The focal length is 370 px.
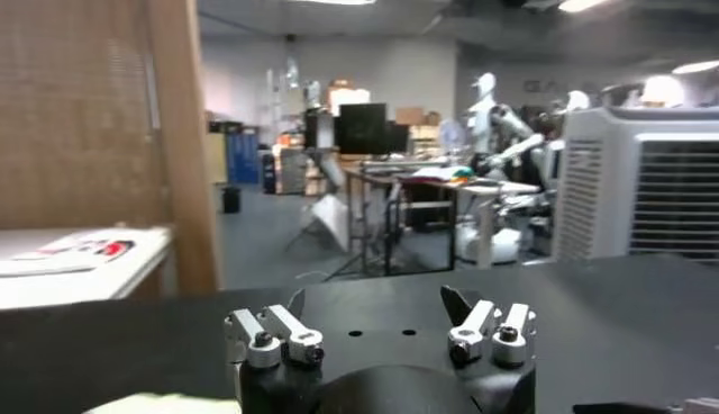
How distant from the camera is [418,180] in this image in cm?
214.2

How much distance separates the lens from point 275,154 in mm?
6613

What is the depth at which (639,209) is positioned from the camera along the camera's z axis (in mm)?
1229

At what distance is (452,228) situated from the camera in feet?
8.47

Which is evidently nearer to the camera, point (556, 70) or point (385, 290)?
point (385, 290)

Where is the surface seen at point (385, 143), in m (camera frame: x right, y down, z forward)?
(0.162, -0.401, 2.300)

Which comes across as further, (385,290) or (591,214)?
(591,214)

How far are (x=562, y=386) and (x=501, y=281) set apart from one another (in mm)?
286

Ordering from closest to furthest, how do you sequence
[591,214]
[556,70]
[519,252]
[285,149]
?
[591,214], [519,252], [285,149], [556,70]

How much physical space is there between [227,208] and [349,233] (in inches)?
93.59

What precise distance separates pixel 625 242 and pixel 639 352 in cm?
97.4

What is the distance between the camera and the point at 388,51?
23.996 ft

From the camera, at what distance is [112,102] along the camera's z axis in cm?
122.5

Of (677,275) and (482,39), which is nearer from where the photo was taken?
(677,275)

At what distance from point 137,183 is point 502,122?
7.993ft

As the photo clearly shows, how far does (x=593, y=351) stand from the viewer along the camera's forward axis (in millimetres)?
460

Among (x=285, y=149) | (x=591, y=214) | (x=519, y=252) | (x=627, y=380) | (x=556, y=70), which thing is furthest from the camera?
(x=556, y=70)

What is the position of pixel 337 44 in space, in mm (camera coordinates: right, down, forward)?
(-436, -3187, 7187)

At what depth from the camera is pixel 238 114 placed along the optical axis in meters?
7.21

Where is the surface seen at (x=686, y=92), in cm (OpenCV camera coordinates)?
(552.5, -194.1, 617.7)

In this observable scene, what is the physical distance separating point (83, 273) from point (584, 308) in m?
0.91

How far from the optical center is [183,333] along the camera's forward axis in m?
0.50

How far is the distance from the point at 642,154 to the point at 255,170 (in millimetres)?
7004
